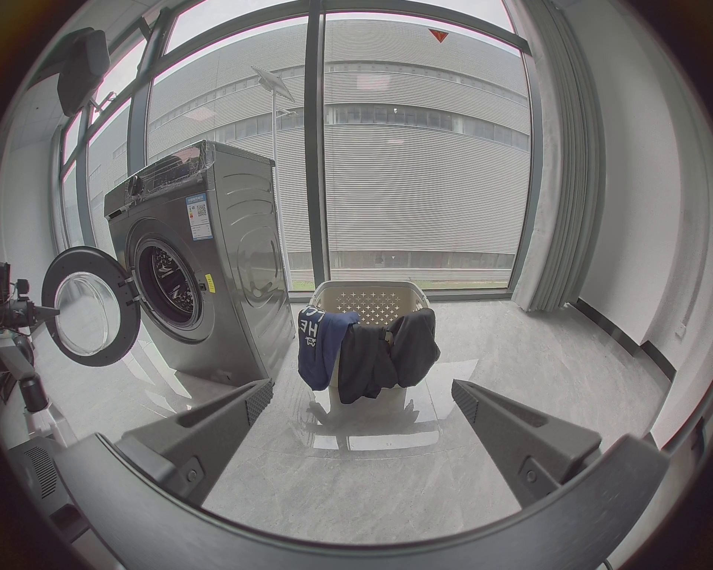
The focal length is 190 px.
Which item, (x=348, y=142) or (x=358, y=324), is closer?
(x=358, y=324)

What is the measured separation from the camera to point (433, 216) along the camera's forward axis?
1.146 meters

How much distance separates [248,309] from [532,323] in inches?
61.78

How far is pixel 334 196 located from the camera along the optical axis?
109.7cm

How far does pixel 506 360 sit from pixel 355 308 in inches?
30.80

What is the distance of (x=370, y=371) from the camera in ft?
1.825

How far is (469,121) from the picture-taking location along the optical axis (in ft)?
2.842

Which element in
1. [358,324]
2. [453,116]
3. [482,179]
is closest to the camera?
[358,324]

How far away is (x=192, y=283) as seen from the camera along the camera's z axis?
461 millimetres

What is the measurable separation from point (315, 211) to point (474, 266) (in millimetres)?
1144

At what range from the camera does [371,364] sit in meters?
0.549

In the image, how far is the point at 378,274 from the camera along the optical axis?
4.322ft

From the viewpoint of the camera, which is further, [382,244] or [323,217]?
[382,244]

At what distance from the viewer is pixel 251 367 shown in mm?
593

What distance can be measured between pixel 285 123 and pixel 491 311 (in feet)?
5.747

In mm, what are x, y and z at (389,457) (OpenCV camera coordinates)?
(98, 519, 461)

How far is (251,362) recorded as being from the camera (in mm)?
581

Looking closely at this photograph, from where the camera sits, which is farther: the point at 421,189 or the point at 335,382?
the point at 421,189

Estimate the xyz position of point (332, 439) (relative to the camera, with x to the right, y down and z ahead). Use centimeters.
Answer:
(-7.8, 49.4, 51.7)

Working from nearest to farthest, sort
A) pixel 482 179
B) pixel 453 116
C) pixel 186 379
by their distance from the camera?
pixel 186 379, pixel 453 116, pixel 482 179

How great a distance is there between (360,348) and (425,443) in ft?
1.267

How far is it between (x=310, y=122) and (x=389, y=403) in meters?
1.305

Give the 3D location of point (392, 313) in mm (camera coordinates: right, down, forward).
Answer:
(150, 120, 811)
